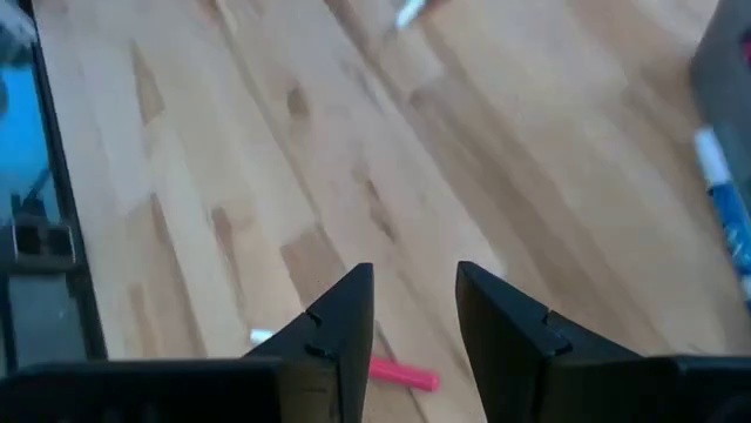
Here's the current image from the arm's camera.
**Question:** how far is the blue-capped plastic marker pen at (x=723, y=193) in front of gripper along the direction its pointing
(in cm)
**Answer:** Measured along the approach axis, the fingertips are short of the blue-capped plastic marker pen at (x=723, y=193) by 9.4 centimetres.

**Question:** With respect to the gripper, is the blue-capped plastic marker pen at (x=723, y=193) located on the left or on the right?
**Answer:** The blue-capped plastic marker pen at (x=723, y=193) is positioned to the gripper's right.

